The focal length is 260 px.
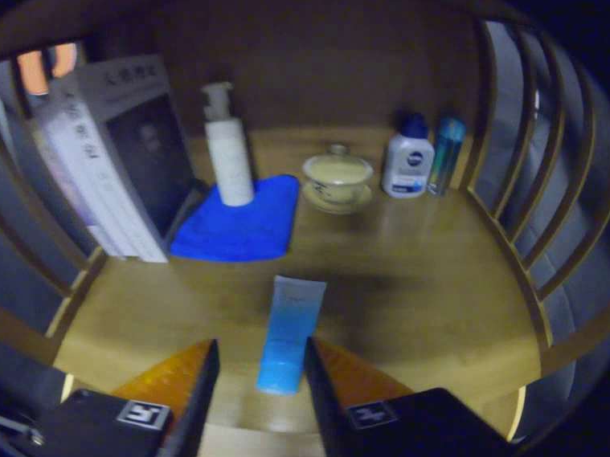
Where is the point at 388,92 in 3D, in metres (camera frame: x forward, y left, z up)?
(0.269, -0.112, 0.194)

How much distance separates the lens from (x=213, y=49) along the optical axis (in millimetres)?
221

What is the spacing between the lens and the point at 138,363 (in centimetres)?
16.2

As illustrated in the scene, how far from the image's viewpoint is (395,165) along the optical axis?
307 millimetres

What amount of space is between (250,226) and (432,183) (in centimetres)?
26.6

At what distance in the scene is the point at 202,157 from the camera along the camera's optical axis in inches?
13.17

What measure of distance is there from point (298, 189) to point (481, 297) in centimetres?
27.6

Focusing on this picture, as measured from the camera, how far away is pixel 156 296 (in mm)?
223

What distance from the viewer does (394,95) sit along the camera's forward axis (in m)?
0.271

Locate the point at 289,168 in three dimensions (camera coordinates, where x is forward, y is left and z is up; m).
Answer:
(0.350, 0.019, 0.096)

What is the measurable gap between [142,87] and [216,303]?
0.926 ft

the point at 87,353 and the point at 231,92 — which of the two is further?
the point at 231,92

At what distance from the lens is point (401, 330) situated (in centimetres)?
19.5

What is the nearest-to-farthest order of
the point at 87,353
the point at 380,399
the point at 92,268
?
the point at 380,399 → the point at 87,353 → the point at 92,268

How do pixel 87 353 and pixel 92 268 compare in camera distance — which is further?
pixel 92 268

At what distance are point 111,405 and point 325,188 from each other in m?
0.287

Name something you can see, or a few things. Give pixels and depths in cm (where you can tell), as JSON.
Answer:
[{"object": "slim teal bottle", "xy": [445, 154], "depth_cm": 30.5}, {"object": "lidded cup", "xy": [337, 175], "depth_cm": 28.2}, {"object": "small white bottle", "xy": [408, 161], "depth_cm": 29.9}, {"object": "blue cloth", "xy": [240, 223], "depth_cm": 29.0}, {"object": "blue tube", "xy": [290, 335]}, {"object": "wooden back panel", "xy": [324, 67], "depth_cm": 24.8}]

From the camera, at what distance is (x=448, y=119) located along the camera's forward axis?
26.9 cm
